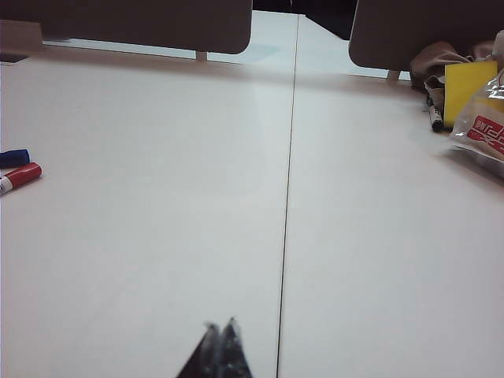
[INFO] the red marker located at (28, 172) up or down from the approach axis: down
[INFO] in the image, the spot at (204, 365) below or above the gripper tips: below
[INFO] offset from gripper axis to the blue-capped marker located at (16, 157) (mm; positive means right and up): [-247, -88]
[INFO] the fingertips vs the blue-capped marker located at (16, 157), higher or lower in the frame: lower
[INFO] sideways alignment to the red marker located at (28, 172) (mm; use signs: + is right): -221
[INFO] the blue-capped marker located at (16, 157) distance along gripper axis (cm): 26.9
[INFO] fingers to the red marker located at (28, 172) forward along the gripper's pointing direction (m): 0.244
